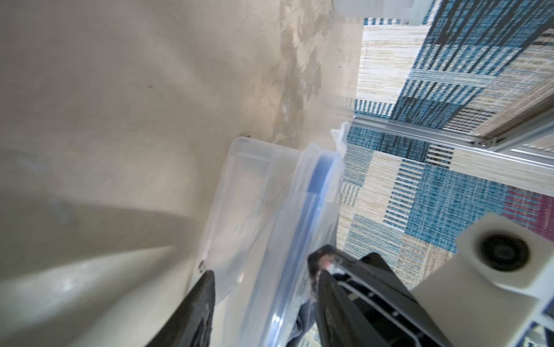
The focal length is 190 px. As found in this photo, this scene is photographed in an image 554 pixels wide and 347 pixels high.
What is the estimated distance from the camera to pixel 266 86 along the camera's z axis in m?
0.12

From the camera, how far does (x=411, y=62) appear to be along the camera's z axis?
42.4 cm

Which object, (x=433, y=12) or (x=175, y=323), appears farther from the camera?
(x=433, y=12)

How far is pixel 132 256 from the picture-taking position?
0.07 metres

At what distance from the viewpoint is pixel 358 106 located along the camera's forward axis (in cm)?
64.7

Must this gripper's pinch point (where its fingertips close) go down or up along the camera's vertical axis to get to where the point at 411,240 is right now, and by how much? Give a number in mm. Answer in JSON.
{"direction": "down", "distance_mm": 150}

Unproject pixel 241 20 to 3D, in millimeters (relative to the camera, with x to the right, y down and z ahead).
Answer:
(-12, -61, 86)

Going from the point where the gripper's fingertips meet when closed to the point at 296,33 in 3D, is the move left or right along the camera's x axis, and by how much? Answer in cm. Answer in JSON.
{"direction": "right", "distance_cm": 2.0}

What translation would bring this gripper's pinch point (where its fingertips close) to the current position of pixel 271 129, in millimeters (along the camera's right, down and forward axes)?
(3, -77, 48)

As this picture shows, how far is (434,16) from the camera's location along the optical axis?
12.94 inches

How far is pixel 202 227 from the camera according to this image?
0.10 meters

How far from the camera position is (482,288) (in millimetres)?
110

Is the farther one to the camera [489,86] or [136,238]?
[489,86]

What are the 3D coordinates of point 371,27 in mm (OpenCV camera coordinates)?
(206, -261, 384)

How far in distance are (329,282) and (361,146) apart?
2.234 feet

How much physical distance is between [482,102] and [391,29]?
0.29 metres

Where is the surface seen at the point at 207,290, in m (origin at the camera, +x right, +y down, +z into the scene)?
(-0.026, 0.049, 0.083)

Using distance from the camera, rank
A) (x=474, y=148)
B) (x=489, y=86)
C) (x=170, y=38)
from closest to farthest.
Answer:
(x=170, y=38), (x=489, y=86), (x=474, y=148)

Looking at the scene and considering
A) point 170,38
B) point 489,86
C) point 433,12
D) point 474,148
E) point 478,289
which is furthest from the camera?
point 474,148

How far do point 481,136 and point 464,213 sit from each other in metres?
0.21

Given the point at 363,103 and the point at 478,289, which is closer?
the point at 478,289

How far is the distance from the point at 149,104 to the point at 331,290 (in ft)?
0.30

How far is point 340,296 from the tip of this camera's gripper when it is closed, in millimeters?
35

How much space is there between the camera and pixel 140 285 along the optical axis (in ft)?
0.25

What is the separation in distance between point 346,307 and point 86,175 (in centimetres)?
9.1

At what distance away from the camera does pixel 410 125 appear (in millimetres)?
623

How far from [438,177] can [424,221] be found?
0.13 m
